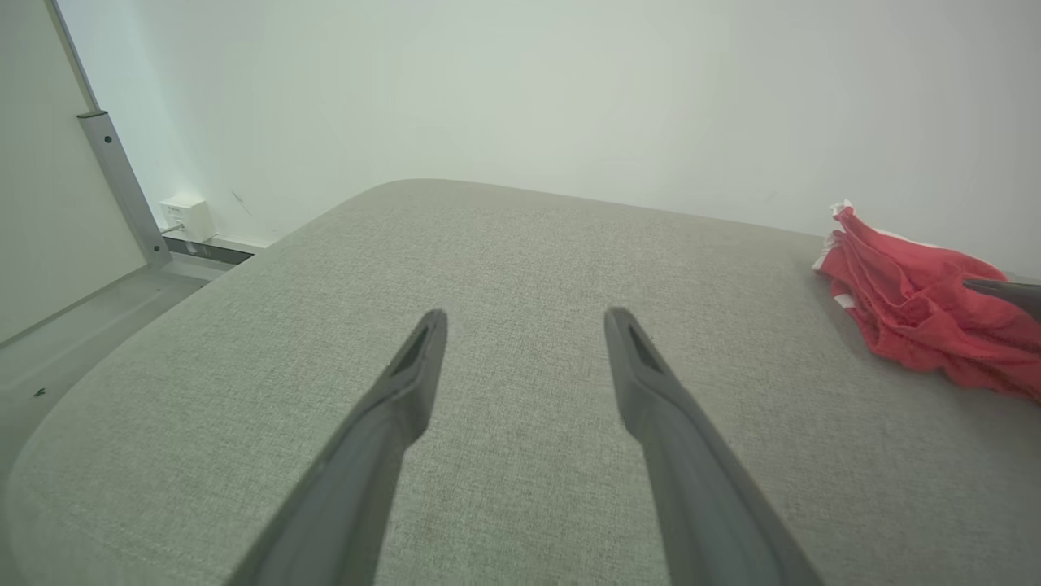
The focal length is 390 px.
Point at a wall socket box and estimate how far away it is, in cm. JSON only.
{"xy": [185, 210], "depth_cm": 85.8}
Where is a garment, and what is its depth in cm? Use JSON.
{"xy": [934, 324], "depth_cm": 24.2}
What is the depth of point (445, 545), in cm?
18.0
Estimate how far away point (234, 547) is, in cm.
17.4
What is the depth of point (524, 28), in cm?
57.5
